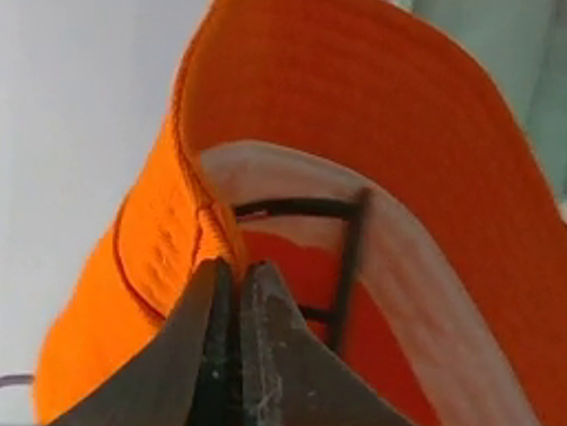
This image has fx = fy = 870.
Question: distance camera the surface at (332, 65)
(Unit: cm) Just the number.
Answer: 20.8

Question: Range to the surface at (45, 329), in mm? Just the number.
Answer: 1041

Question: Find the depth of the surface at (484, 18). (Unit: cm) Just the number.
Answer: 56.6

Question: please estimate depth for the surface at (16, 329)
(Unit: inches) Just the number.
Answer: 41.1

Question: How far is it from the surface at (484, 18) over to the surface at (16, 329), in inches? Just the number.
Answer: 28.1

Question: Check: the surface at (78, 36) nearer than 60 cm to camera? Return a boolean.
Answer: False

